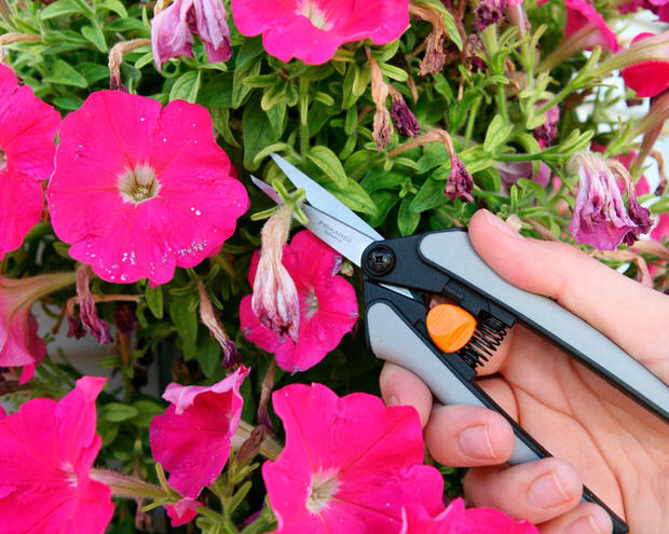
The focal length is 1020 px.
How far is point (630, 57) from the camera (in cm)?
38.2
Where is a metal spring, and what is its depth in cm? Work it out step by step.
Position in the image: (483, 341)
Edges: (467, 364), (499, 319)
Span in the image = sqrt((499 - 467)^2 + (364 - 319)^2) = 55 px
Real span: about 1.8 cm
Depth = focal length * real span / span in the image = 1020 * 1.8 / 55 = 33.4 cm
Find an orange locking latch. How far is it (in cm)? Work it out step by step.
Position in the image: (450, 327)
Edges: (431, 309), (466, 343)
Span in the image = sqrt((466 - 431)^2 + (343 - 309)^2) = 49 px
Real span: about 1.6 cm
Depth = focal length * real span / span in the image = 1020 * 1.6 / 49 = 33.3 cm
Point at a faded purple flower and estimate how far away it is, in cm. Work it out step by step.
Position in the image: (598, 205)
Edges: (588, 151), (606, 249)
Span in the image = sqrt((606 - 588)^2 + (249 - 151)^2) = 100 px
Real span: about 3.3 cm
Depth = focal length * real span / span in the image = 1020 * 3.3 / 100 = 33.7 cm
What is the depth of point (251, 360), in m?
0.398
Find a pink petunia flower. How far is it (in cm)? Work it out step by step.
Position in the image: (141, 188)
Edges: (64, 121), (217, 250)
Span in the image = sqrt((217 - 64)^2 + (250 - 121)^2) = 200 px
Real span: about 6.5 cm
Depth = focal length * real span / span in the image = 1020 * 6.5 / 200 = 33.1 cm
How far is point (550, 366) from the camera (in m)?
0.385
